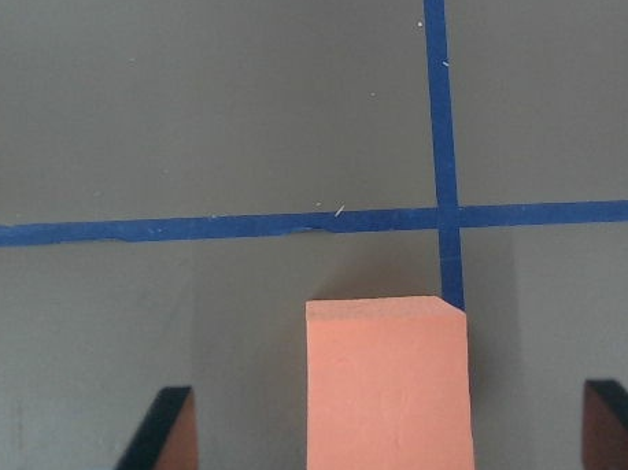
How far is it, along the gripper's heading, from the fingertips to the orange block in mm? Leave out the unit. -> 62
Could you tell me how far to the left or right the orange block is from the fingers in mm? Leave out the unit. Count right as positive. -> +5
